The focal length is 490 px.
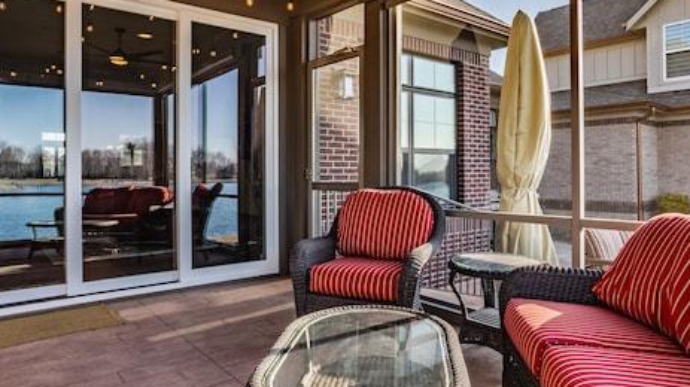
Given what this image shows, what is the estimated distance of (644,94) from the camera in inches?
104

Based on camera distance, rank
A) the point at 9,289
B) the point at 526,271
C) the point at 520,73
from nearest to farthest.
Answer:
the point at 526,271 → the point at 520,73 → the point at 9,289

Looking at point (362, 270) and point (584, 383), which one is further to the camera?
point (362, 270)

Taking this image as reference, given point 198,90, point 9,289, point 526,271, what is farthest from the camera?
point 198,90

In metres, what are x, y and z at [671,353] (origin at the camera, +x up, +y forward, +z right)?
(-0.51, 1.54, 1.04)

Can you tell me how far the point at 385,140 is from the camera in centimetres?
392

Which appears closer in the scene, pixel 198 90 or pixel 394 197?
pixel 394 197

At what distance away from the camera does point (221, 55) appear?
465 centimetres

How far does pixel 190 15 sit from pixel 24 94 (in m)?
1.47

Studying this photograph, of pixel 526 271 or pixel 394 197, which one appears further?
pixel 394 197

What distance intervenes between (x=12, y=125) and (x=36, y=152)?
0.25 meters

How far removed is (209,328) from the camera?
339 cm

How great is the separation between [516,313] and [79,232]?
11.3 feet

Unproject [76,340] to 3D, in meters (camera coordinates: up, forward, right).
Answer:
(-0.90, 3.19, -1.66)

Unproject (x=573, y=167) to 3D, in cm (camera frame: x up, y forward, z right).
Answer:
(15, 281, 135)

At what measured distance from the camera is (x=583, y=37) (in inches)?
109

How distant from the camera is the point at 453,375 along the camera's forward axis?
1563mm

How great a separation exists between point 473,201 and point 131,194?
2.87 m

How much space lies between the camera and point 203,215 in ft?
15.2

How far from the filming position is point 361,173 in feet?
13.7

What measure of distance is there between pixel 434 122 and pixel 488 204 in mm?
914

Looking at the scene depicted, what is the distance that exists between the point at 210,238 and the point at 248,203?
1.61 feet

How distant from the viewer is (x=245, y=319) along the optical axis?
11.8 feet
